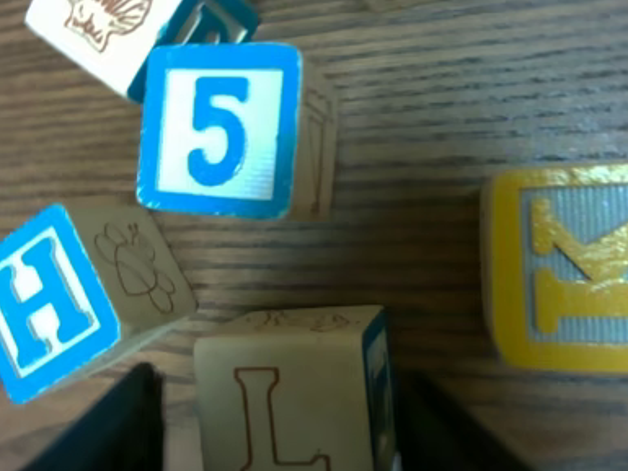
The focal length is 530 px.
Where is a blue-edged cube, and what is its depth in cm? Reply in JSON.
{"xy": [240, 105], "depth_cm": 9.1}
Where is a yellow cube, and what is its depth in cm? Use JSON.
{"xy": [607, 243], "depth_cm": 7.4}
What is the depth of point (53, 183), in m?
0.138
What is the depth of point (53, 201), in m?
0.138
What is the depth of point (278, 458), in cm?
8.1
